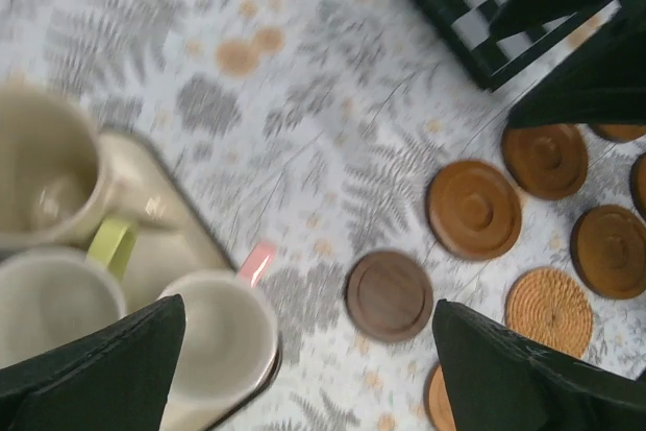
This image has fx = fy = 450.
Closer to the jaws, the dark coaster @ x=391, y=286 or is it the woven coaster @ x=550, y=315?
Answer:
The dark coaster
